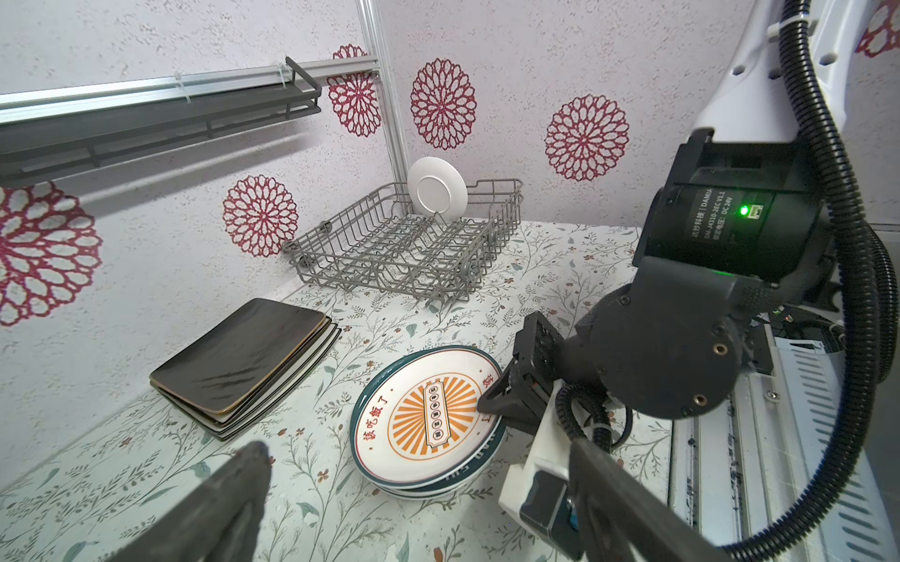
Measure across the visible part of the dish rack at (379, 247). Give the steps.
Real size ≈ 53.3 cm
Opposite edges: (281, 248), (506, 241)
Size in the image = sqrt((506 - 281)^2 + (248 - 241)^2) = 225 px
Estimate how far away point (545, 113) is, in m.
0.725
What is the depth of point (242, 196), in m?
0.677
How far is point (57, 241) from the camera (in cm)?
47.5
